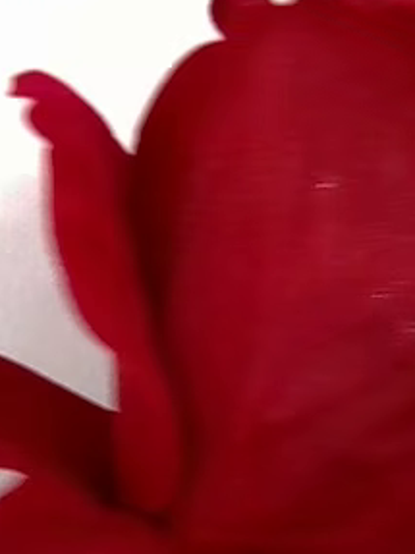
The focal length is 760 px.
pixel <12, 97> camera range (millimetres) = 112
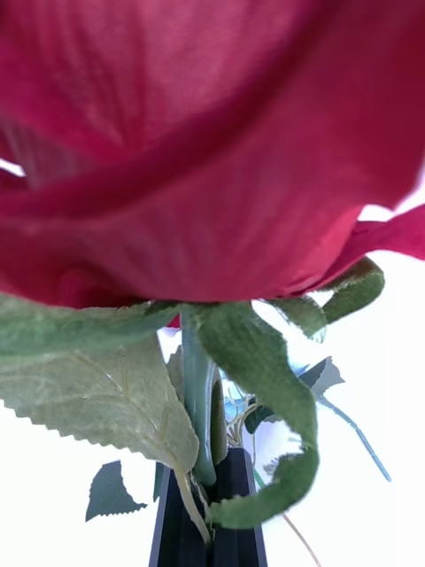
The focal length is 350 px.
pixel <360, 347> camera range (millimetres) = 382
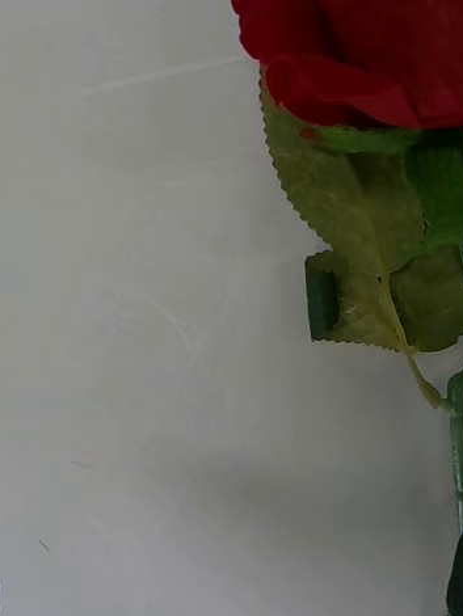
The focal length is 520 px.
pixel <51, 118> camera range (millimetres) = 161
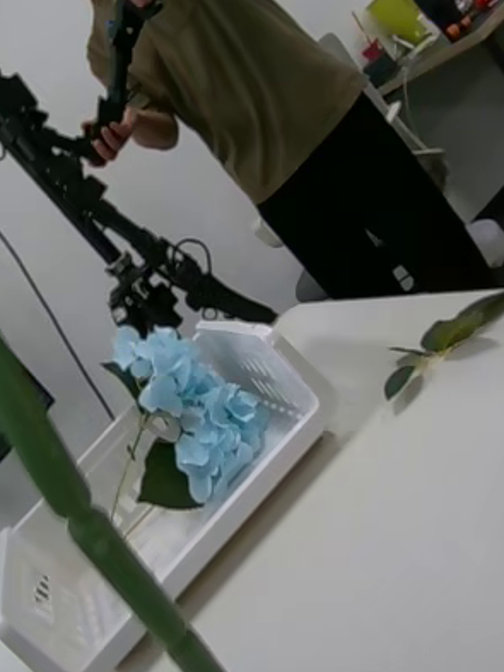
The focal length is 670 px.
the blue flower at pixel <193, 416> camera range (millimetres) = 708
